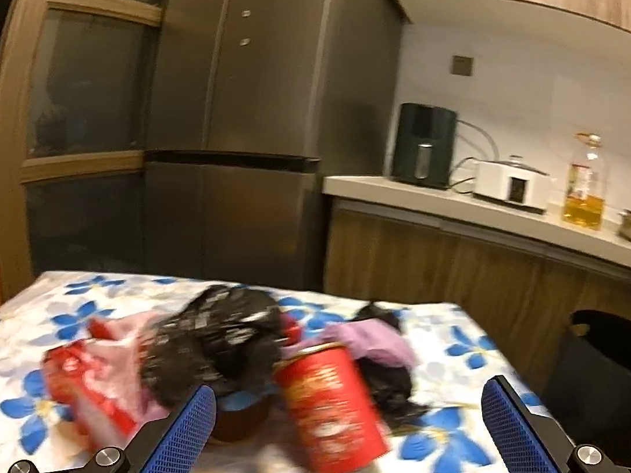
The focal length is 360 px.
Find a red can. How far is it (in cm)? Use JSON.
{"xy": [328, 400], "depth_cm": 21.4}
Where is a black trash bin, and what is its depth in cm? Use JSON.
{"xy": [619, 384], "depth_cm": 28.9}
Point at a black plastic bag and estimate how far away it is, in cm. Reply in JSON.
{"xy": [222, 342], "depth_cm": 19.1}
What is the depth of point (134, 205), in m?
1.18
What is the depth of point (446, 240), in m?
0.92
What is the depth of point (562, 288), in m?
0.83
